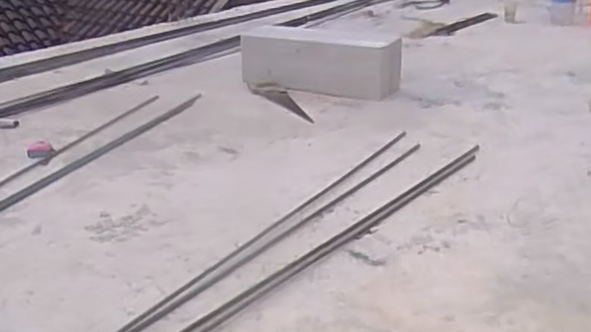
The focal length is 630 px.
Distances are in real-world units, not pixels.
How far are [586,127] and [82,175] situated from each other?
5.576ft

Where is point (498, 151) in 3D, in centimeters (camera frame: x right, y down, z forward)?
(62.4, -4.8, 201.2)

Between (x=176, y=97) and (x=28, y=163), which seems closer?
(x=28, y=163)

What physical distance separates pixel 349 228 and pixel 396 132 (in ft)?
2.478

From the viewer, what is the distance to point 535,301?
124.8 centimetres

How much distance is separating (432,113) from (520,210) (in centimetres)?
85.5

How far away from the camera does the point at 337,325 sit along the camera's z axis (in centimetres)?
112.4

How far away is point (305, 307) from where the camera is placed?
1.183m

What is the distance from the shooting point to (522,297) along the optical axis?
4.135ft

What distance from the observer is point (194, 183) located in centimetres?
177.6

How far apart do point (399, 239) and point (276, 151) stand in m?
0.638

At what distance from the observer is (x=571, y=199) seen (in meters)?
1.663

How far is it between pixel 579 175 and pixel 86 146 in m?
1.508

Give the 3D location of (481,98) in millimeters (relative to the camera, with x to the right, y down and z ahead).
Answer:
(737, -270, 2580)

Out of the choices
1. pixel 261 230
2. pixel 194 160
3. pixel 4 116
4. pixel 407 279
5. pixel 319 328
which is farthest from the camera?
pixel 4 116

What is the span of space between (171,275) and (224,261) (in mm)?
118

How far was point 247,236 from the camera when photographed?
1465mm

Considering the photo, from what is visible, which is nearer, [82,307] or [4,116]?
[82,307]

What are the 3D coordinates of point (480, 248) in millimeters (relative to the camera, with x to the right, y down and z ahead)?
(405, 182, 1443)

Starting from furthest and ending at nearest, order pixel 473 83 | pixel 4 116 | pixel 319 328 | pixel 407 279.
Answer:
pixel 473 83 > pixel 4 116 > pixel 407 279 > pixel 319 328

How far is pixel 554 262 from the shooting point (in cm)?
137.8

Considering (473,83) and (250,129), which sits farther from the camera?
(473,83)

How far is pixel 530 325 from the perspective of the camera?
1.179 m
